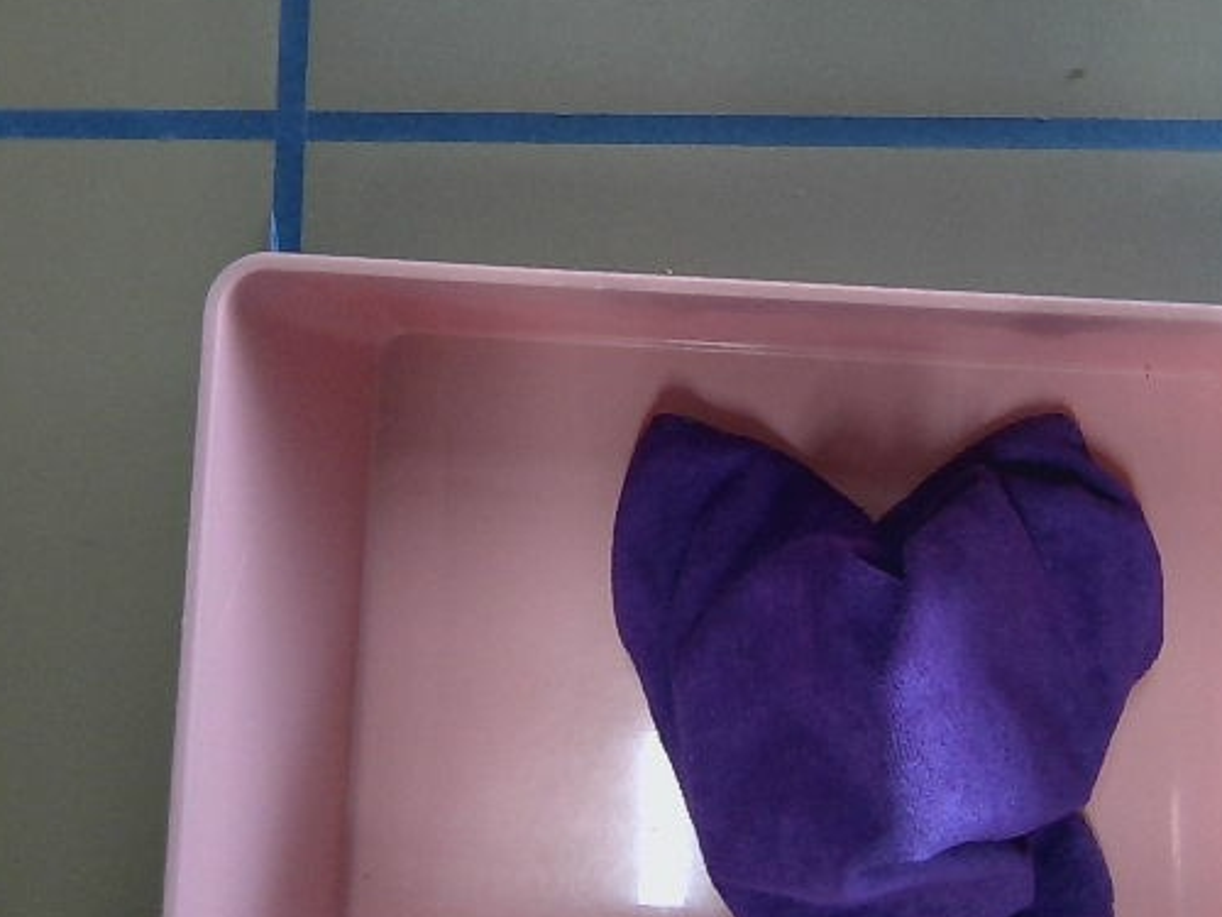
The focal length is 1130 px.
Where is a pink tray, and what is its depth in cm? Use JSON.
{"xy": [421, 771], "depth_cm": 36.7}
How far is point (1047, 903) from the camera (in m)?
0.328
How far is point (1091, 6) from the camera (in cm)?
37.7
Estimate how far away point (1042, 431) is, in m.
0.360
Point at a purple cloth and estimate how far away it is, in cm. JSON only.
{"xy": [888, 698], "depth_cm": 28.2}
